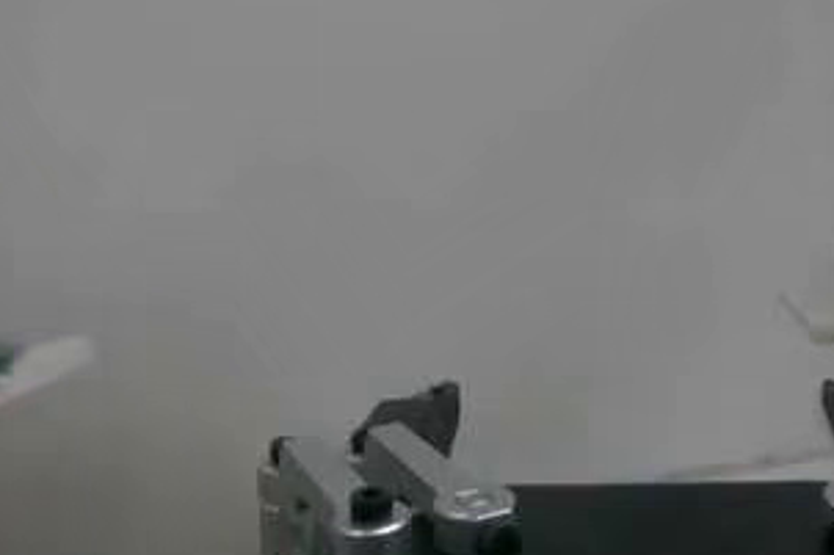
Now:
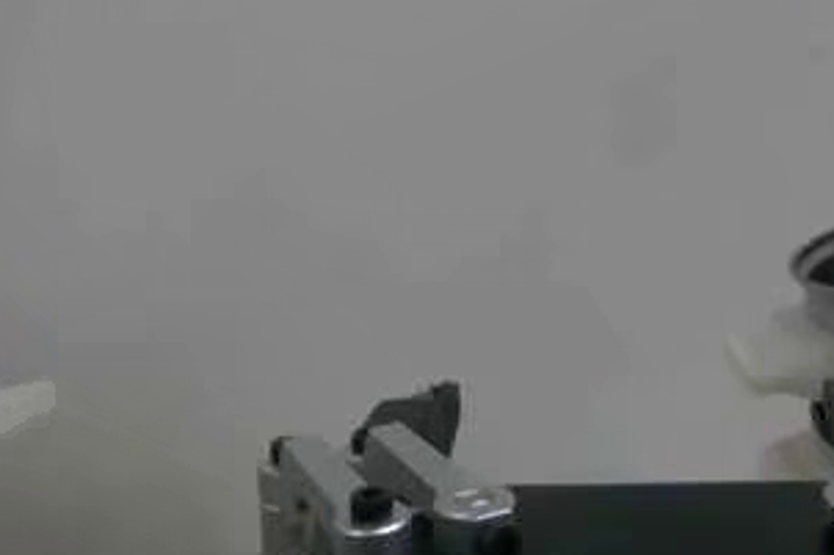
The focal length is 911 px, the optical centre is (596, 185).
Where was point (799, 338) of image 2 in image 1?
out of view
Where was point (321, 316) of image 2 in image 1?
[355, 276]
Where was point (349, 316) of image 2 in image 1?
[383, 276]
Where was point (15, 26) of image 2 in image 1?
out of view
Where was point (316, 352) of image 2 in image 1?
[350, 312]
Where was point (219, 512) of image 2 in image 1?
[253, 471]
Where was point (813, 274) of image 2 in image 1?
out of view
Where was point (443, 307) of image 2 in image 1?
[478, 269]
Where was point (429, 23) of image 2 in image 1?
out of view
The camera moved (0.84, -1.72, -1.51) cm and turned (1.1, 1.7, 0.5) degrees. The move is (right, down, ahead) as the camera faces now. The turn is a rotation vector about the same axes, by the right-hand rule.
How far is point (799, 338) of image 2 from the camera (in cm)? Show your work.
In image 1: out of view, so can't triangulate
Depth ≈ 38.1 cm
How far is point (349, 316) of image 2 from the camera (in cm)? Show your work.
In image 1: (383, 276)
Lens distortion: small
Without the rotation = (383, 276) rotated by (-1.1, -1.7, -0.5) degrees = (355, 296)
Parallax in y = 296 - 316 = -20 px
Pixels from centre = 296 - 185 = 111 px
Depth = (focal length × move down - pixels from centre × move ahead) / parallax = (911 × (-1.72) - 111 × (-1.51)) / (-20) = (-1566.92 - (-167.61)) / (-20) = -1399.31 / (-20) = 70.0 cm
